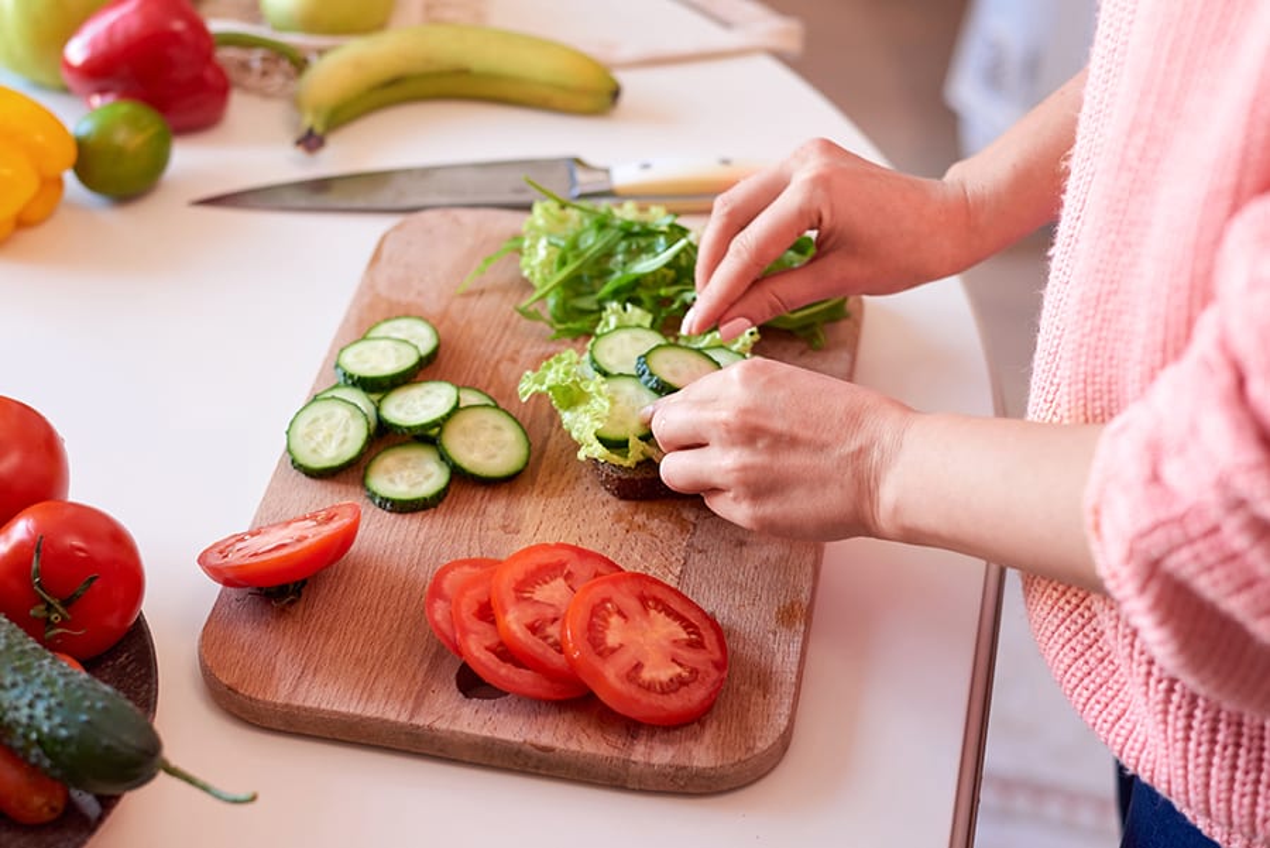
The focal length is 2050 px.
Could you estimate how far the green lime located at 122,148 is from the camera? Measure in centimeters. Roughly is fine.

About 109 cm.

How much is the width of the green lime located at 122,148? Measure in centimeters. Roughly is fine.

About 5 cm.

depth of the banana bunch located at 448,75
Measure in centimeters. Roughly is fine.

About 120 cm.

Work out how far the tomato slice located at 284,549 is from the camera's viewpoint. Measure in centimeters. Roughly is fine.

About 88 cm.

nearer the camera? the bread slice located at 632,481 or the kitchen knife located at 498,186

The bread slice.

